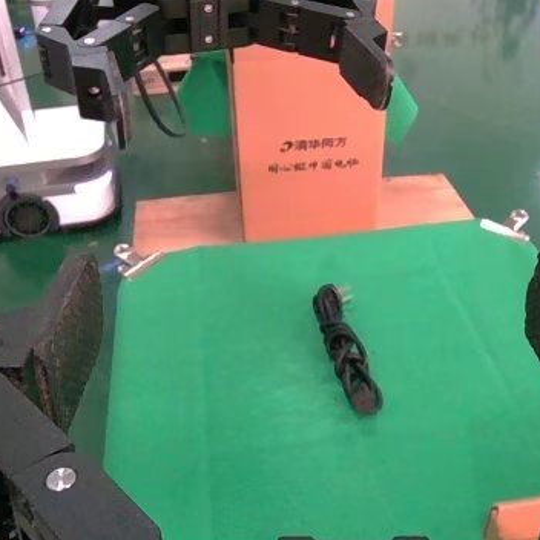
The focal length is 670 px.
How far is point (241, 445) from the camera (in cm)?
68.9
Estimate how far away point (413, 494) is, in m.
0.632
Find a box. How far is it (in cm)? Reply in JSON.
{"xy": [310, 129], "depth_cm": 158.3}
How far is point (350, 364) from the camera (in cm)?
76.5
